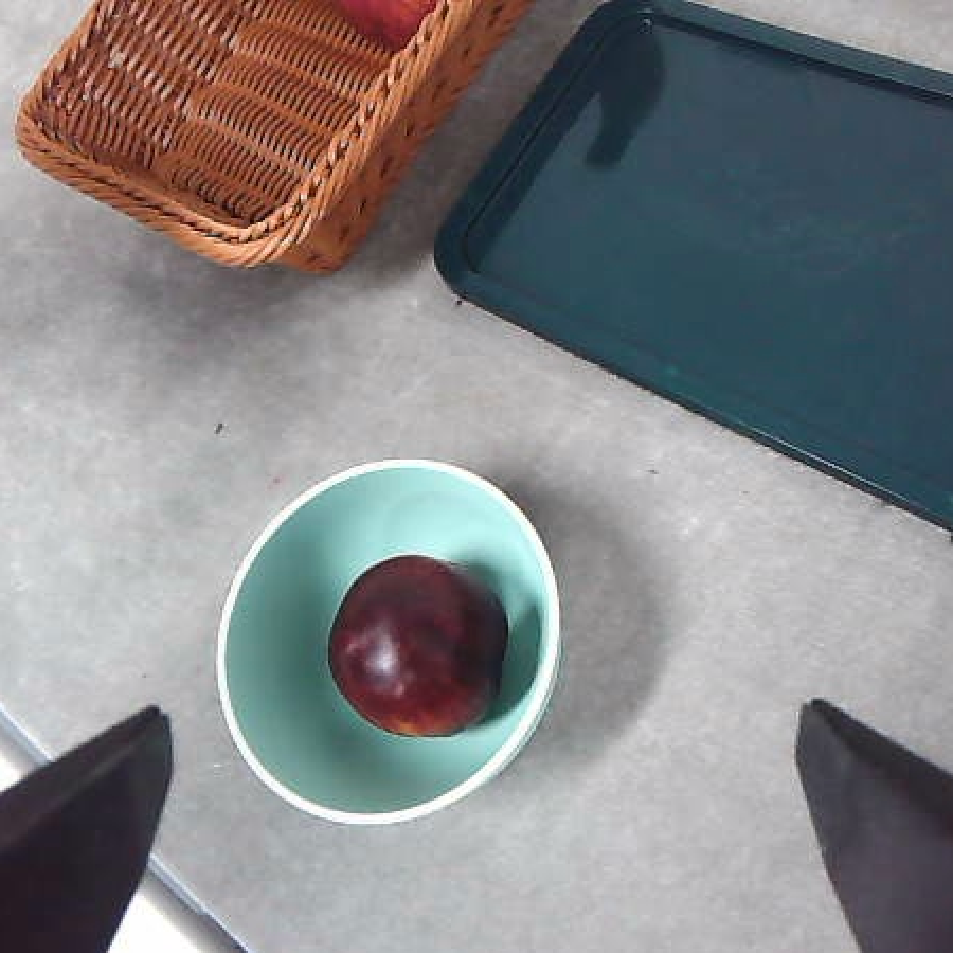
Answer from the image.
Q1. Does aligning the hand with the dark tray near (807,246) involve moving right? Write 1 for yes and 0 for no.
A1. 1

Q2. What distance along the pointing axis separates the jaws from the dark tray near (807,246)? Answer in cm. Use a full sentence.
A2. Looking down the gripper's axis, the fingertips are behind the dark tray near (807,246) by 27.4 cm.

